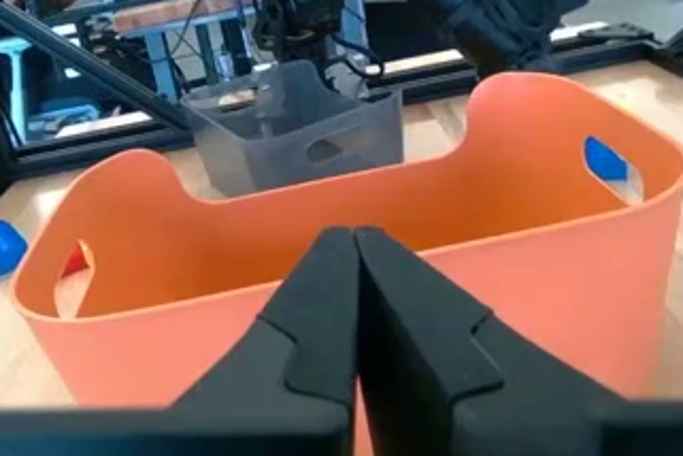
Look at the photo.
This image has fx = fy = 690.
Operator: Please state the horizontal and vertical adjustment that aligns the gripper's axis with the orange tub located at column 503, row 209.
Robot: It's 11.2 cm right and 12.9 cm down in the gripper's frame.
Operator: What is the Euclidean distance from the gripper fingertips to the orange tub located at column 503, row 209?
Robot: Estimated at 32.2 cm.
